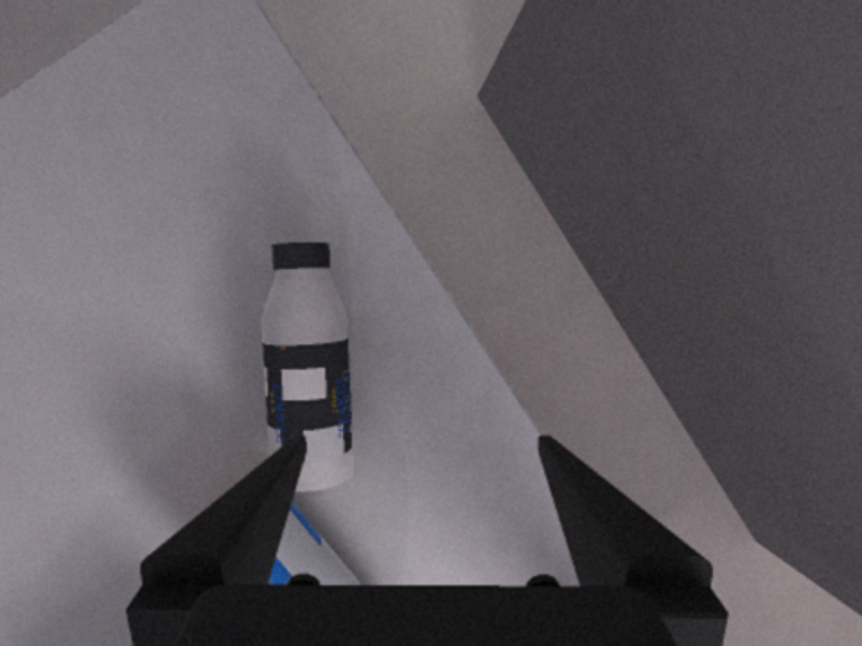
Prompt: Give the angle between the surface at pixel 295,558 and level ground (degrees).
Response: 54

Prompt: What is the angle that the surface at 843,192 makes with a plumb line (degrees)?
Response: 0

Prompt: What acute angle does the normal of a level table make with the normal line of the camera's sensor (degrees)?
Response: 7

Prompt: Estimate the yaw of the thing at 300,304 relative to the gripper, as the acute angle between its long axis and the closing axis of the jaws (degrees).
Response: 88

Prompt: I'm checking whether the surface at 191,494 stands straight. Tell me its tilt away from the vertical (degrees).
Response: 90

